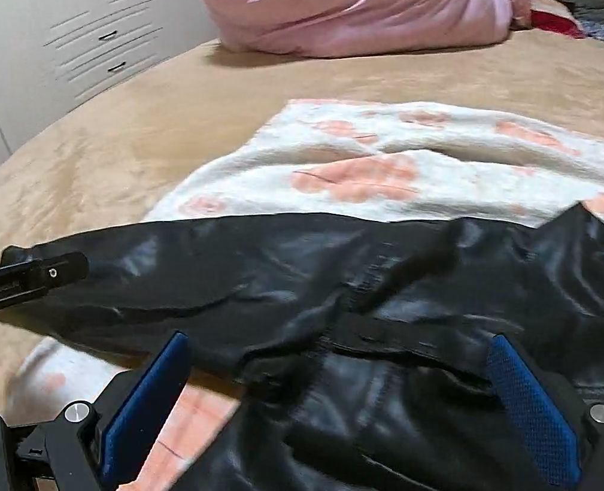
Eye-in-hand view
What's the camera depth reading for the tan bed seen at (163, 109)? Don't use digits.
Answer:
seventy-three centimetres
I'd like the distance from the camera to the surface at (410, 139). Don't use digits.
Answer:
forty-two centimetres
